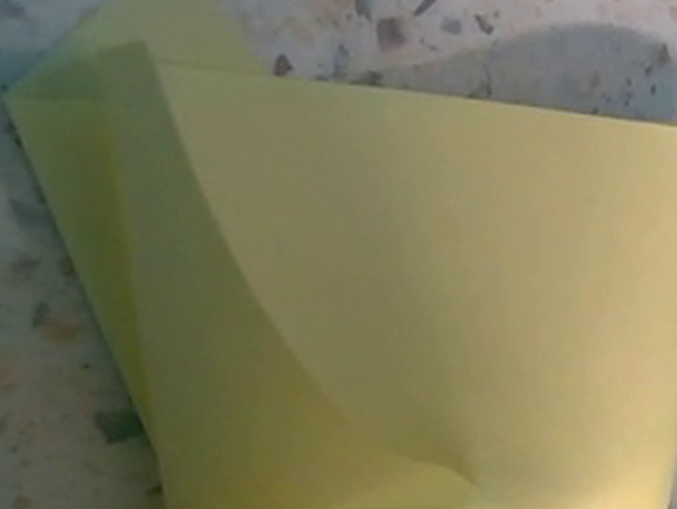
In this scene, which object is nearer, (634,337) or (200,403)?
(200,403)

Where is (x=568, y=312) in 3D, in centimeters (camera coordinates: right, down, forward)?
(2.4, 0.6, 9.7)

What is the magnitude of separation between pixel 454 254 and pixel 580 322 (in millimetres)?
20

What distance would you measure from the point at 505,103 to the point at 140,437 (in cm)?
4.3

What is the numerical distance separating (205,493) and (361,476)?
0.015 metres

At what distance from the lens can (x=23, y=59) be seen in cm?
7.0

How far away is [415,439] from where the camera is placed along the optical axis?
0.091m

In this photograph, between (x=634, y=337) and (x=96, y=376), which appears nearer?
(x=96, y=376)

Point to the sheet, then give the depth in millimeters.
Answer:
[459,320], 90 millimeters

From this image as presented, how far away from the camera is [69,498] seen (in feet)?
0.256

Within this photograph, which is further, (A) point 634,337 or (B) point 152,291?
(A) point 634,337

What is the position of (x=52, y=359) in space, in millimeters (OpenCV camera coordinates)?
(-21, 8, 75)

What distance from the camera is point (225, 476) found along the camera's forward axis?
0.267 ft

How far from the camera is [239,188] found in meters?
0.076

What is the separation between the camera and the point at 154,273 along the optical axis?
0.075 metres

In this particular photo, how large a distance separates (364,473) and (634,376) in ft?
0.119

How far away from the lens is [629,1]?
104mm

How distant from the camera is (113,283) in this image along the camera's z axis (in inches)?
2.99
